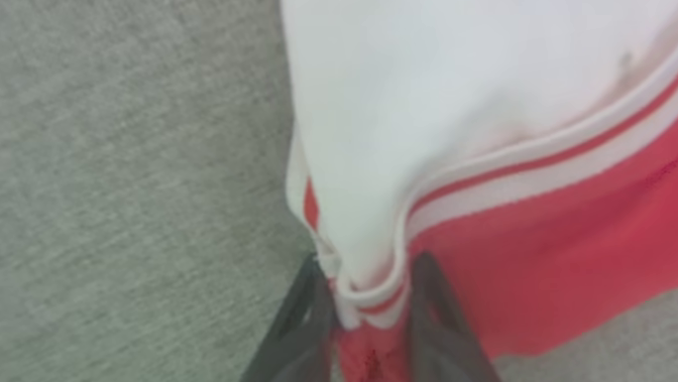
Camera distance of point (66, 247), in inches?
Looks like 3.9 inches.

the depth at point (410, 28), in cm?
It's about 9.1 centimeters away.

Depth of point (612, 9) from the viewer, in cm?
About 9.0 centimeters.

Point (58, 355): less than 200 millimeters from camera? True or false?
true

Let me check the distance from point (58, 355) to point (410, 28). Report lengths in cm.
About 9.4 centimeters.

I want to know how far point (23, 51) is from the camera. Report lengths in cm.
Its depth is about 9.9 centimeters.

